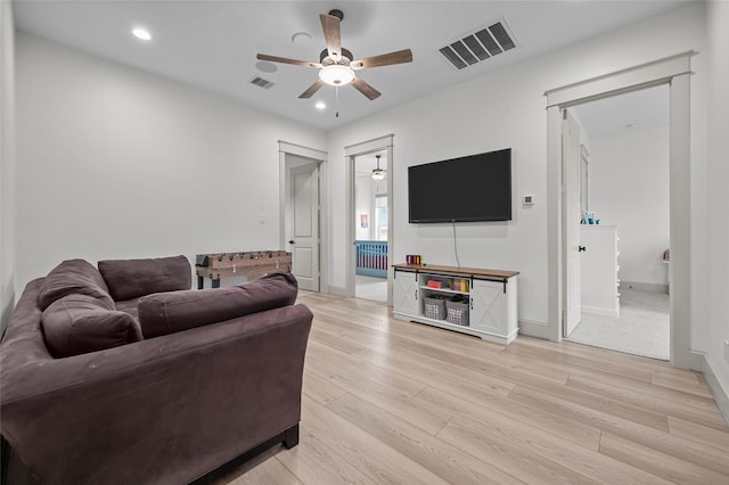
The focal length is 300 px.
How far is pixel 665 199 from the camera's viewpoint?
5.27 meters

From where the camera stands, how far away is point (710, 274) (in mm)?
2324

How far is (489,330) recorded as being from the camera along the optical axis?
3.22m

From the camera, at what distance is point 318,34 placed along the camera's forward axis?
295 centimetres

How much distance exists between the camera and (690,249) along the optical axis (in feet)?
8.16

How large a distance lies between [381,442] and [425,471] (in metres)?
0.29

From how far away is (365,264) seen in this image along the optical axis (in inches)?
324

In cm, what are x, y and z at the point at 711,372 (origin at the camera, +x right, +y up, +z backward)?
(253, -95, -218)

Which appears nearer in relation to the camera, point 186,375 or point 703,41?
point 186,375

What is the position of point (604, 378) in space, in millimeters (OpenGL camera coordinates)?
(1884, -1070, -2355)

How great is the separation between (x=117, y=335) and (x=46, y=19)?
358 cm

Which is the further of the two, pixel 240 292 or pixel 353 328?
pixel 353 328

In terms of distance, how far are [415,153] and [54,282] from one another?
3994mm

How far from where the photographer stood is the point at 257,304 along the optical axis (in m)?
1.48

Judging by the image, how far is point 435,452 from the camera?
5.14 ft

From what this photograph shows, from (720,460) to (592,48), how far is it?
132 inches

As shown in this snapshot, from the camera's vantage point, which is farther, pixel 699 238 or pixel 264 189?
pixel 264 189

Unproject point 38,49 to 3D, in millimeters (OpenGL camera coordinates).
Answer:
(-3268, 1934, -3002)

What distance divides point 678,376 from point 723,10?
104 inches

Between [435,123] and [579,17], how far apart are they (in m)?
1.79

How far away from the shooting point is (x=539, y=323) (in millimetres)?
3283

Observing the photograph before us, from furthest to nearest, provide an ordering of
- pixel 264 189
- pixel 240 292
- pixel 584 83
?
pixel 264 189, pixel 584 83, pixel 240 292

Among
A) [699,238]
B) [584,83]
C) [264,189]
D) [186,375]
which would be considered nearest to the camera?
[186,375]
